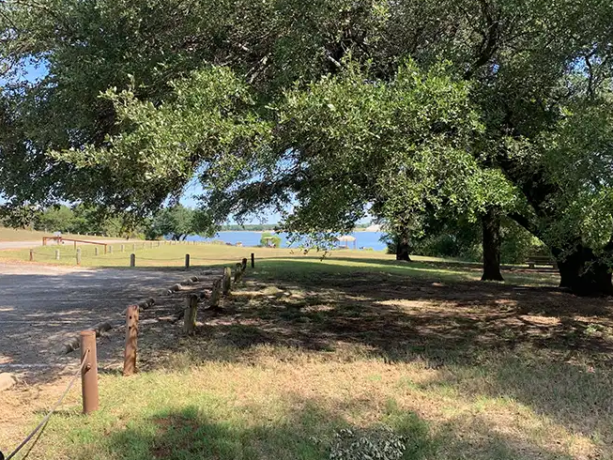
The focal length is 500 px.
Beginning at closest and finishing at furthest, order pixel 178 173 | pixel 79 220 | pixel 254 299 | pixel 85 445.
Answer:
1. pixel 85 445
2. pixel 178 173
3. pixel 79 220
4. pixel 254 299

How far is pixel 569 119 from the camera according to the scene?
7.59 m

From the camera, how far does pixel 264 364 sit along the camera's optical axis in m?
6.43

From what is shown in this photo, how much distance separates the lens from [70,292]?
46.4 feet

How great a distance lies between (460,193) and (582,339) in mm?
4123

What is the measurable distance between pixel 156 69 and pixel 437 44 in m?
4.52

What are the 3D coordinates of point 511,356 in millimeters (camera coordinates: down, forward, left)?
(1769, 7057, -2866)

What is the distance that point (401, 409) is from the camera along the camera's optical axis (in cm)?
476

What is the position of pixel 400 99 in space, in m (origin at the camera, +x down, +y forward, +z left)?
(-1.47, 5.66, -1.05)

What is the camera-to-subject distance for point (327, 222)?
6.94 meters

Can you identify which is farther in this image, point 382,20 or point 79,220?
point 79,220

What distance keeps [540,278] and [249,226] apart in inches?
614

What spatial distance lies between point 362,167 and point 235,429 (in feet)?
10.7

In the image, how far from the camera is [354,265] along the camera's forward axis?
86.6 feet

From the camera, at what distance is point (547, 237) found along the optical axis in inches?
396

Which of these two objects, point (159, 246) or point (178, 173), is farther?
point (159, 246)

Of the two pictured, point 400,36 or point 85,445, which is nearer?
point 85,445

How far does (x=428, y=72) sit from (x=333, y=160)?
1552 millimetres

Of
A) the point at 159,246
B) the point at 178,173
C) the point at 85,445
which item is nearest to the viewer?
the point at 85,445

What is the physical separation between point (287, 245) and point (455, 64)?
3.75 metres

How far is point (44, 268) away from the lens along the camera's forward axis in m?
21.5

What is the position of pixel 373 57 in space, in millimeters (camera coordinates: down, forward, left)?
(-2715, 7941, -1050)

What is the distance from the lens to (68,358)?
6997mm
